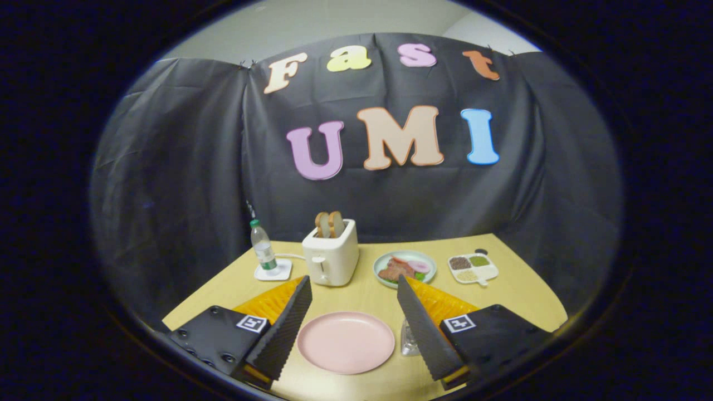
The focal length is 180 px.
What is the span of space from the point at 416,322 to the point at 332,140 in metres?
0.815

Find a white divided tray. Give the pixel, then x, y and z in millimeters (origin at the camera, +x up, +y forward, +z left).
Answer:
(473, 268), at (-222, 473, -362)

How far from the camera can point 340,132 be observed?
0.744 m

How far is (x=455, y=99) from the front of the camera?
581 mm

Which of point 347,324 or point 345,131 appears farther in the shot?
point 345,131

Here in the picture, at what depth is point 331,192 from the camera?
32.99 inches

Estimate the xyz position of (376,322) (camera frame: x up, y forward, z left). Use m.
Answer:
(-0.294, 0.331, -0.035)

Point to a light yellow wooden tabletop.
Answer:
[518, 292]

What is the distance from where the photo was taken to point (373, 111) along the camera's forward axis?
2.244ft

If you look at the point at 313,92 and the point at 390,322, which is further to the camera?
the point at 313,92

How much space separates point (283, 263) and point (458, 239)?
2.398 ft

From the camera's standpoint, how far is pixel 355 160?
0.770 m

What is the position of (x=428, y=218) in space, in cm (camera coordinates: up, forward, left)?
(-5.6, 78.2, -30.3)

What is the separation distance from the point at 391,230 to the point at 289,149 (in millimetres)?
672

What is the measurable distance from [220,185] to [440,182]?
1.148 meters

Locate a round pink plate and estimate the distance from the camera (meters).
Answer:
(345, 341), 0.291 meters

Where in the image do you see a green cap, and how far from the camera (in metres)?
(255, 223), 0.518 metres

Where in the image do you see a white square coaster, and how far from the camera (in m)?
(273, 271), 0.552 m

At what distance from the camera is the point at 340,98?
2.269 ft

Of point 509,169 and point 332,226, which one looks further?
point 509,169

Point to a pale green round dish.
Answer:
(405,268)

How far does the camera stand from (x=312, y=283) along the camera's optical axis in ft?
1.688

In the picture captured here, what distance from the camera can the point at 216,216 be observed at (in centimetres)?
82.5
